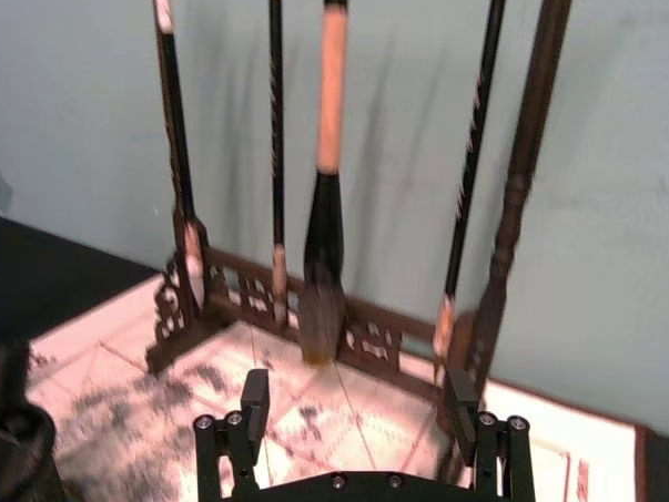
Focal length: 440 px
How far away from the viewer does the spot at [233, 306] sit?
36.2 cm.
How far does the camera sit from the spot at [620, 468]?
29.7 cm.
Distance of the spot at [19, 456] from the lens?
19.0 cm.
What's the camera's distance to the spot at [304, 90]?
37.1 cm.
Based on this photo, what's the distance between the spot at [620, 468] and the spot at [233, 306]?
30.4 cm.
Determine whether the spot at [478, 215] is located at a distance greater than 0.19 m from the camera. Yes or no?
Yes.
